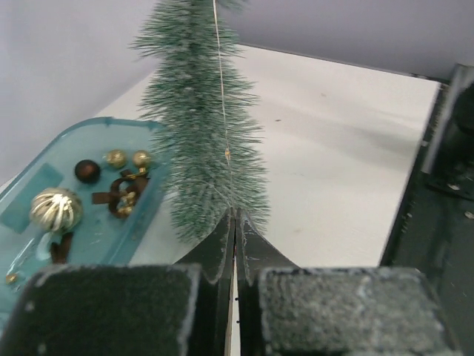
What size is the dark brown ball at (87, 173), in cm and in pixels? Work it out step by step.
Real size ≈ 4.5 cm
Edges: (87, 159), (87, 183)
Apparent size = 183 - 159 = 24 px
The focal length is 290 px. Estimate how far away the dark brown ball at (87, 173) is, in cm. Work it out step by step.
Depth = focal length * real size / apparent size = 290 * 4.5 / 24 = 54.4 cm
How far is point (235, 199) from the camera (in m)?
0.34
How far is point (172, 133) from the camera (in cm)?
30.2
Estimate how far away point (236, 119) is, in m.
0.30
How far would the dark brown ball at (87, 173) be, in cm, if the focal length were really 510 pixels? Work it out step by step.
Depth = focal length * real size / apparent size = 510 * 4.5 / 24 = 95.6 cm
